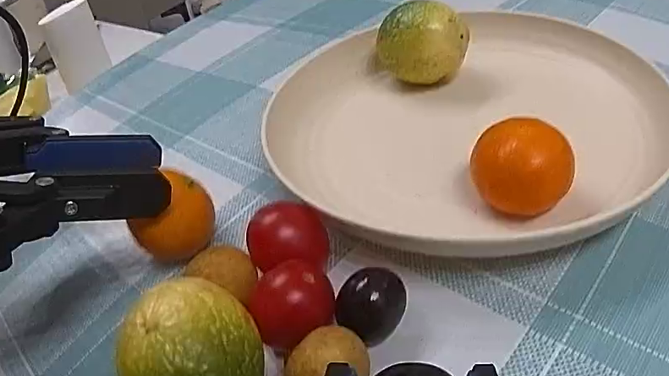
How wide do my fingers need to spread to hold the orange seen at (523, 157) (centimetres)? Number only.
4.1
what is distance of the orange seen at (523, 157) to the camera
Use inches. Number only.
7.4
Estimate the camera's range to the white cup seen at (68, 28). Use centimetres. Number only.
51.4
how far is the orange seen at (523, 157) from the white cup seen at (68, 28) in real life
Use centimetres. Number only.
63.3
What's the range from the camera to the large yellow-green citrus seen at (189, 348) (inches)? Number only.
5.1
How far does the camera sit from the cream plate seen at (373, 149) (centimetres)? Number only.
24.8
